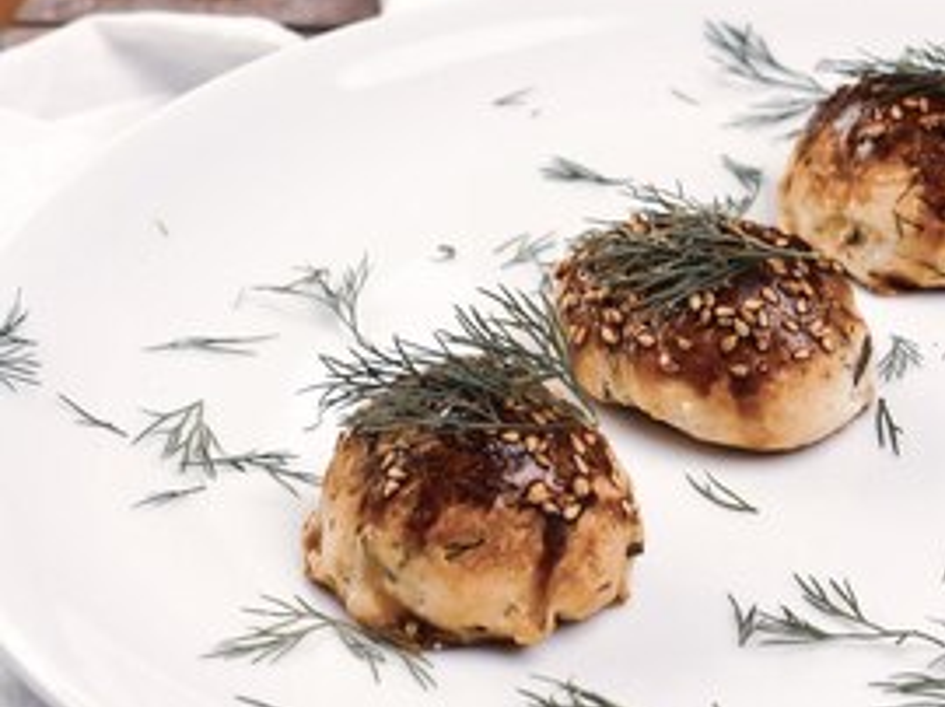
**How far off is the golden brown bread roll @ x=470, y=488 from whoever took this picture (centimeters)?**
77.5

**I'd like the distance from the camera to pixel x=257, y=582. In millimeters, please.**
791

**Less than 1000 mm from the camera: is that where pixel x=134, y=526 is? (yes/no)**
Yes

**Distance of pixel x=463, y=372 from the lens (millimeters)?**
806

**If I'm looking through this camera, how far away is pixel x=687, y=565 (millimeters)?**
800

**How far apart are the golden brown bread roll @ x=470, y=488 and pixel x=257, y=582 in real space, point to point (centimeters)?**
4.9

